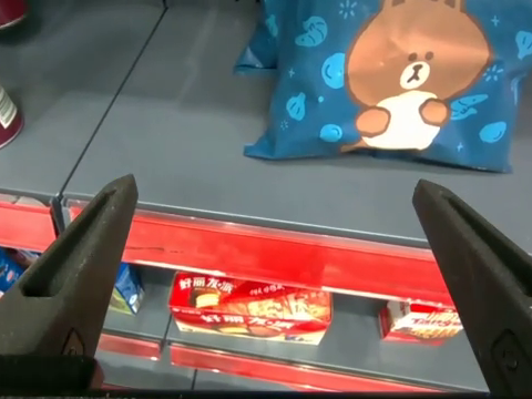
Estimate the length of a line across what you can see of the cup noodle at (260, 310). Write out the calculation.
True size ≈ 23.6 cm
Edge pixels: (170, 299), (330, 320)
Size in pixels = √((330 - 170)² + (320 - 299)²) = 161 px
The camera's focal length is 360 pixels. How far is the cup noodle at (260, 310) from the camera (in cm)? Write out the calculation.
Distance = focal length · true size / size in pixels = 360 · 23.6 / 161 = 52.8 cm
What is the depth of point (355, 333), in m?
0.611
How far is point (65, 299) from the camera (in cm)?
7.5
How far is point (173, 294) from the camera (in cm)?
53.8
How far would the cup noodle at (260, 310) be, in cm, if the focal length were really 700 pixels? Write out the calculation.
Distance = focal length · true size / size in pixels = 700 · 23.6 / 161 = 102.6 cm
